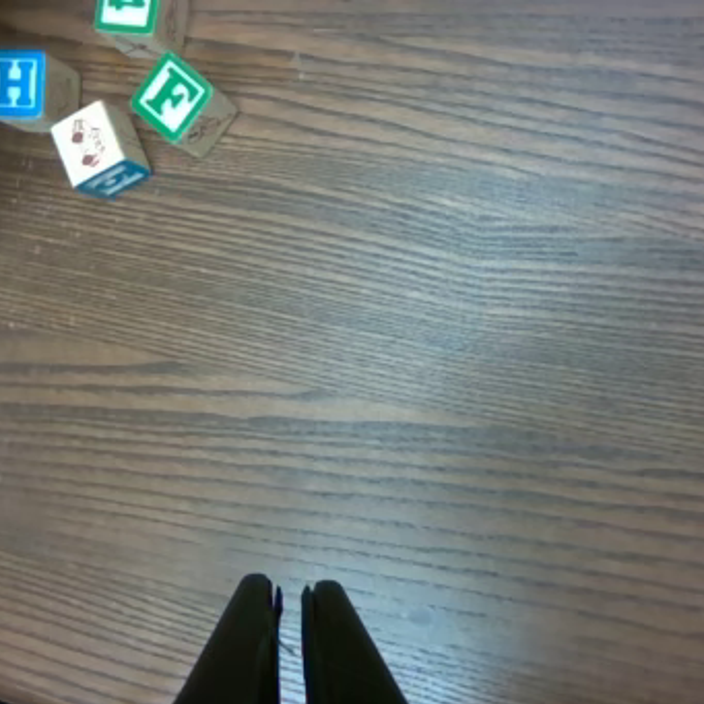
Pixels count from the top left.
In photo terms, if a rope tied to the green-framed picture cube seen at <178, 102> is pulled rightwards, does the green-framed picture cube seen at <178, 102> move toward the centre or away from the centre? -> Toward the centre
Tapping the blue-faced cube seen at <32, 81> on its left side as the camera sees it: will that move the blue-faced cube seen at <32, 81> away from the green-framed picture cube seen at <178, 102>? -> No
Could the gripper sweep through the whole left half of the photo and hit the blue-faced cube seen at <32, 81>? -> Yes
